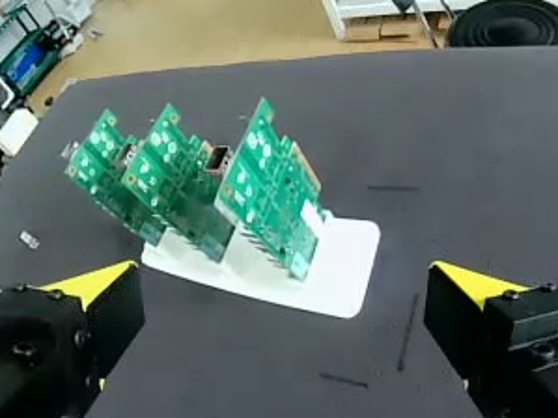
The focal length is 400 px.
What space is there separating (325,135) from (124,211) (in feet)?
0.667

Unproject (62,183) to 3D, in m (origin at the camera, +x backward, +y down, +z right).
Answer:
(-0.550, -0.025, -0.337)

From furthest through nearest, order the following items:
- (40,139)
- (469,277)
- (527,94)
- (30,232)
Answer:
(40,139) → (30,232) → (527,94) → (469,277)

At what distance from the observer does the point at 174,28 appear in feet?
8.093

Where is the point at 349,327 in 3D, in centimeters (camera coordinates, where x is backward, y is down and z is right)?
(-27.3, 8.7, 4.9)

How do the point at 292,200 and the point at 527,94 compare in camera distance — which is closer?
the point at 292,200

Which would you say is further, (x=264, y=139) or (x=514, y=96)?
(x=514, y=96)

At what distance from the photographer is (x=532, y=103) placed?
291mm

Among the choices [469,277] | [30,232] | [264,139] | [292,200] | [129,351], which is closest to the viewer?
[469,277]

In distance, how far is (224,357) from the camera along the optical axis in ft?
0.983

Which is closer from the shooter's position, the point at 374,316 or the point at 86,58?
the point at 374,316

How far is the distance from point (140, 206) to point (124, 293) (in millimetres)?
241

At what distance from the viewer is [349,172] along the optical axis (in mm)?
344

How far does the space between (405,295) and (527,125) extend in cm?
17.8

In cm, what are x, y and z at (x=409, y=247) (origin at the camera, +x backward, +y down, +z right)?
(-28.4, 3.1, 9.6)

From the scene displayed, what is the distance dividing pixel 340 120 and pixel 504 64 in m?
0.180

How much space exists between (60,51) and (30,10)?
68.8 centimetres

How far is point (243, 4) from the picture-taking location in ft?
7.362

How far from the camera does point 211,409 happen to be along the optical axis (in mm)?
279

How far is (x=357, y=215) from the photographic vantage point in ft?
1.045

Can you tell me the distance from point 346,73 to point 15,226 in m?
0.560

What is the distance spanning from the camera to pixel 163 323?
0.341 meters

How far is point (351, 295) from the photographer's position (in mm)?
280
